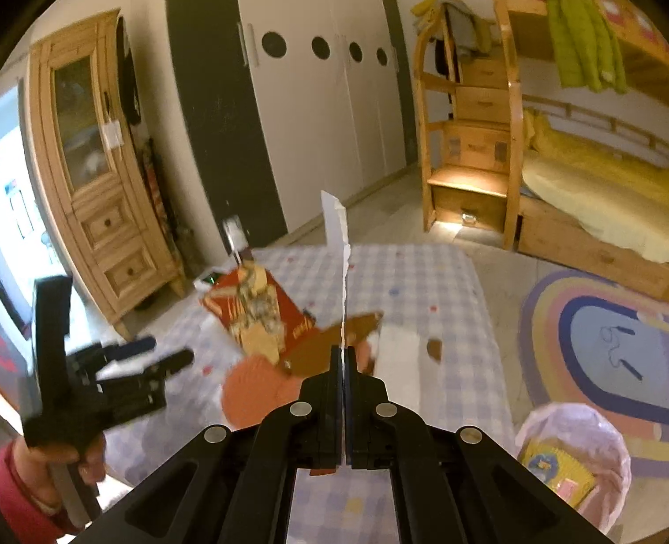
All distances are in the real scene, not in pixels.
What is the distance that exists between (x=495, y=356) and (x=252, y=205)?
120.9 cm

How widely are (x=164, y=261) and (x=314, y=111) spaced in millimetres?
1126

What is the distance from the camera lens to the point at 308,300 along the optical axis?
1.225ft

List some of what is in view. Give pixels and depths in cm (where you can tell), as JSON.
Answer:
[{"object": "round rug", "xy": [612, 342]}, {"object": "pink bag", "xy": [573, 461]}, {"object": "checked table", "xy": [427, 271], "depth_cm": 38.7}]

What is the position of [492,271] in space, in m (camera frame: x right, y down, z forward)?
(0.667, -0.010, 1.013)

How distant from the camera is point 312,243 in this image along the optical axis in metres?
1.473

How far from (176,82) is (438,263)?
1138mm

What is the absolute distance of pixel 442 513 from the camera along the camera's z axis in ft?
0.117

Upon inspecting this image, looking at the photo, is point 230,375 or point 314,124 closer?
point 230,375

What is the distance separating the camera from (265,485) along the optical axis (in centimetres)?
4.5

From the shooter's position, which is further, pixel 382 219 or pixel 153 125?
pixel 382 219

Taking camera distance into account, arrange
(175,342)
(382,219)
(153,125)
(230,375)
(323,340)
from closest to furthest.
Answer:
(230,375) → (323,340) → (175,342) → (153,125) → (382,219)

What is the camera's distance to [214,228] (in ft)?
3.755

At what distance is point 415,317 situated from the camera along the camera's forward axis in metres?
0.311

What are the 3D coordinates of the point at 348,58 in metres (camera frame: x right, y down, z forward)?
(0.081, -1.446, 1.417)

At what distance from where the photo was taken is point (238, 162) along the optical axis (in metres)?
1.109

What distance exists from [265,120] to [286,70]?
33.2 centimetres

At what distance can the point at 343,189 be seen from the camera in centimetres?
174.9
